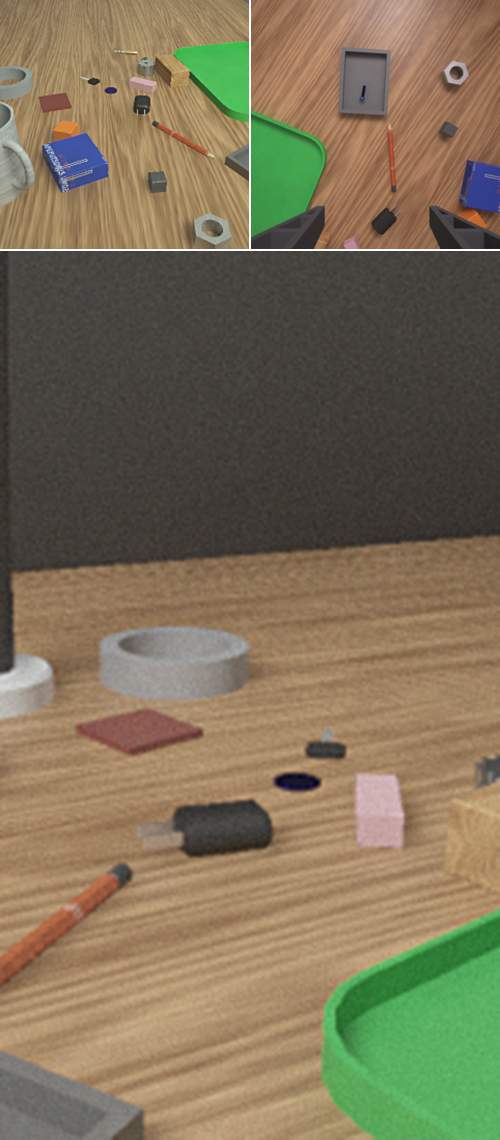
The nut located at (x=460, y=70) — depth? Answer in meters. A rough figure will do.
around 0.39 m
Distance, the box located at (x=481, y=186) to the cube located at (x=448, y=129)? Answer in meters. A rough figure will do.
around 0.12 m
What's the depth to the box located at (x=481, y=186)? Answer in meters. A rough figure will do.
around 0.38 m
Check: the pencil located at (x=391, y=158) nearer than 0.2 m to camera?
no
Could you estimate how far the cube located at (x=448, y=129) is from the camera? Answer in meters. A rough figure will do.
around 0.38 m
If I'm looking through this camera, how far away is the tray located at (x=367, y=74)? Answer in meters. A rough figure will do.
around 0.39 m
